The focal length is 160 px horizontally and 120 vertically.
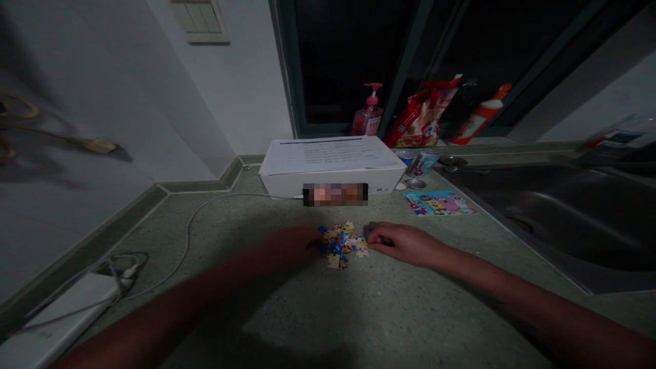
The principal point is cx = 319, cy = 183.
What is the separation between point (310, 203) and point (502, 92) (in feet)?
2.389

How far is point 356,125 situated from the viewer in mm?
531

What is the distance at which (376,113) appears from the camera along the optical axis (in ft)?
1.710

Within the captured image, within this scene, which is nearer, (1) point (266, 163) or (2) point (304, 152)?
(1) point (266, 163)

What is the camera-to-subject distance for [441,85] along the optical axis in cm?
44.4

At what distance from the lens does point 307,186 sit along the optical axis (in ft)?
1.316

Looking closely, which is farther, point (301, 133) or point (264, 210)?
point (301, 133)

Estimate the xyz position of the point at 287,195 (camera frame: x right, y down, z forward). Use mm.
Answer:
(-83, 41, 412)

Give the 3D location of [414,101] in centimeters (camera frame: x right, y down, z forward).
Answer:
(30.4, -34.8, 50.4)

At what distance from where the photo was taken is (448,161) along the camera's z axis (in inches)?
22.96

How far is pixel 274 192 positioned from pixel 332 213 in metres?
0.166

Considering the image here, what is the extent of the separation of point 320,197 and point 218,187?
0.312 m

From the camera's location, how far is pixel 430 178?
20.16 inches

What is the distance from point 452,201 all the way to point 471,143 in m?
0.476

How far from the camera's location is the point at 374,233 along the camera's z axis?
31.8 centimetres

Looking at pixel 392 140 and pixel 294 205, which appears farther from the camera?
pixel 392 140

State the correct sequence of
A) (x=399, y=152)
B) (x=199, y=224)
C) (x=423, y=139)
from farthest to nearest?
(x=423, y=139) → (x=399, y=152) → (x=199, y=224)

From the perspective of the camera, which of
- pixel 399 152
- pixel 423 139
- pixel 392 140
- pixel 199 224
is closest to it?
pixel 199 224

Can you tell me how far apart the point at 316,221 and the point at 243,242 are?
0.167 m

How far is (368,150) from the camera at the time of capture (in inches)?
17.37

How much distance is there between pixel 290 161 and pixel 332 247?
272 millimetres

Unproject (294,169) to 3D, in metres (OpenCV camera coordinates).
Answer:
(-0.059, -0.044, 0.372)

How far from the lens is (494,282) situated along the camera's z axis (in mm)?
211
